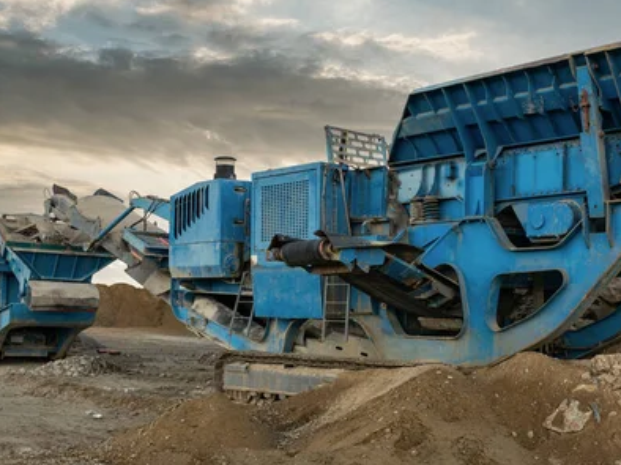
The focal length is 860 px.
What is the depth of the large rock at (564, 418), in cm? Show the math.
Opposite edges: (577, 400), (554, 432)
Real size ≈ 30.4 cm
Size in pixels = √((577 - 554)² + (432 - 400)²) = 39 px
Distance = focal length · real size / size in pixels = 860 · 30.4 / 39 = 670.4 cm
